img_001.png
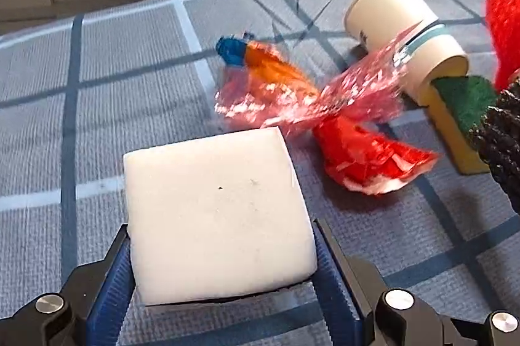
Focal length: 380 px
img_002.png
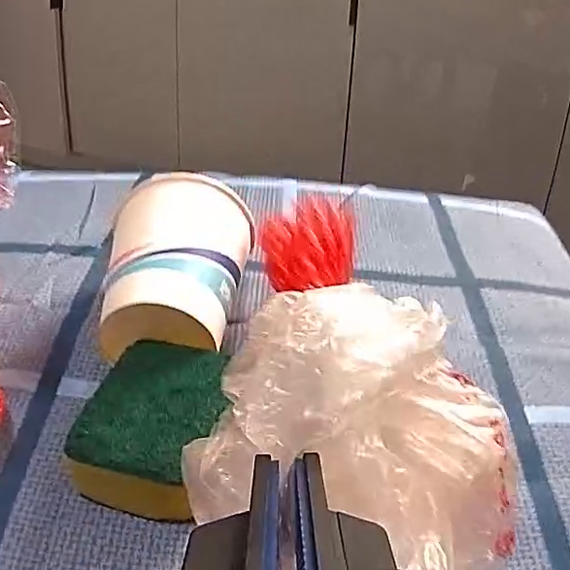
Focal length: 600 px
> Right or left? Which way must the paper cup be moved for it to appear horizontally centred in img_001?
Left
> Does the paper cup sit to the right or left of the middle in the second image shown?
Left
